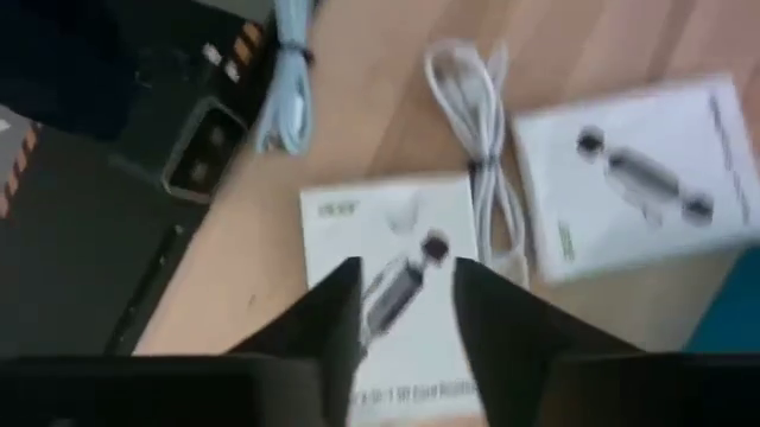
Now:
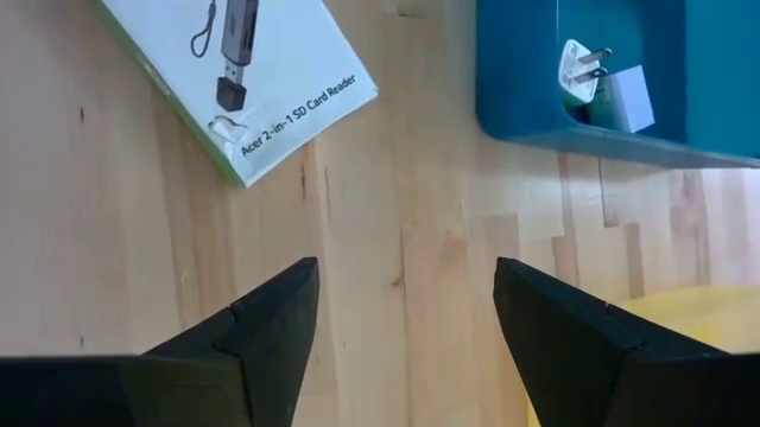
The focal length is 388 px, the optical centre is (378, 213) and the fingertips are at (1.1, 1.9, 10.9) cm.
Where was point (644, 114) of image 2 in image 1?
out of view
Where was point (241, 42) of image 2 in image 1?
[384, 317]
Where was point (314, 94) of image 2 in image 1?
[425, 382]
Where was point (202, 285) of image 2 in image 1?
out of view
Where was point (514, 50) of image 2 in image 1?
out of view
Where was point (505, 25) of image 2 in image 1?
out of view
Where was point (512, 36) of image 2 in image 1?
out of view
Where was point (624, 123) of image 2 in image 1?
out of view
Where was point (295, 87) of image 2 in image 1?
[411, 371]
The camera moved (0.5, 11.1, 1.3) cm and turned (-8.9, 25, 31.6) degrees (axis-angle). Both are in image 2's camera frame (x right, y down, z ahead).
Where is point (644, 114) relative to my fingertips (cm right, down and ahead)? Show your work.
Match in image 1: out of view, so can't triangulate
Depth by eye ≈ 27.2 cm
Right of the camera ≈ 18.9 cm
Down from the camera ≈ -7.1 cm
Offset = (right, down, depth) - fingertips = (18.9, -7.1, 27.2) - (1.1, 1.9, 10.9) = (17.8, -9.0, 16.3) cm
Between the fingers? no
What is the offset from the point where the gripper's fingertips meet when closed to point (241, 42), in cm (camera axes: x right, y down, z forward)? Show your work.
Match in image 1: (384, 317)
Lens distortion: small
Without the rotation = (384, 317) rotated by (8.9, -25, -31.6) degrees = (257, 289)
Parallax in y = 289 - 42 = 247 px
Pixels from centre = 289 - 213 = 76 px
Depth = (focal length * move down - pixels from centre * move ahead) / parallax = (388 * 11.1 - 76 * 1.3) / 247 = (4306.8 - 98.8) / 247 = 4208 / 247 = 17.0 cm
Right of the camera = (x - centre x) * depth / focal length = (241 - 378) * 17.0 / 388 = -6.0 cm
Down from the camera = (y - centre y) * depth / focal length = (42 - 213) * 17.0 / 388 = -7.5 cm
Offset = (right, down, depth) - fingertips = (-6.0, -7.5, 17.0) - (1.1, 1.9, 10.9) = (-7.1, -9.4, 6.1) cm
Between the fingers? no
